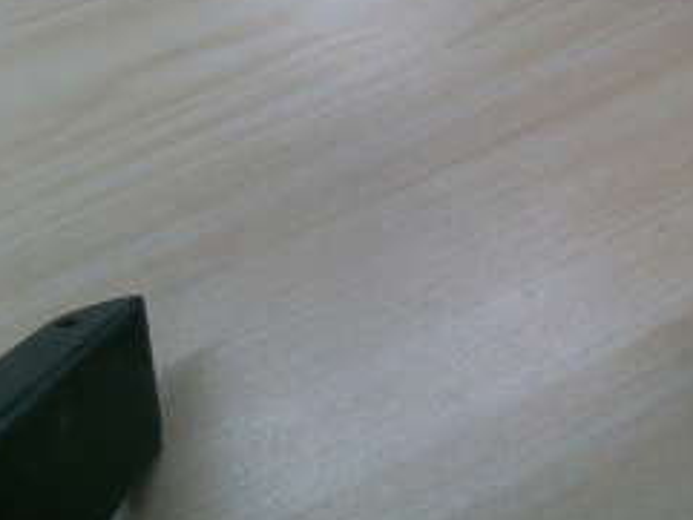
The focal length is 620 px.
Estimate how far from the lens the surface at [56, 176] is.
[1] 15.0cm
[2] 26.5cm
[1] 15.0cm
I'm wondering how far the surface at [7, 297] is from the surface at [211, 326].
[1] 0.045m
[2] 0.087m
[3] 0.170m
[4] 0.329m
[1] 0.045m
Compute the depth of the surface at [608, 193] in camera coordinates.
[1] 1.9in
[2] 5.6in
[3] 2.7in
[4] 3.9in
[2] 5.6in
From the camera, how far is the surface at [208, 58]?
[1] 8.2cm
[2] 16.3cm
[2] 16.3cm
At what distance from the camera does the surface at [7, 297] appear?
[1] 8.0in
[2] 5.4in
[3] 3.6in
[2] 5.4in
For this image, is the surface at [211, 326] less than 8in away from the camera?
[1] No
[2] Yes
[2] Yes
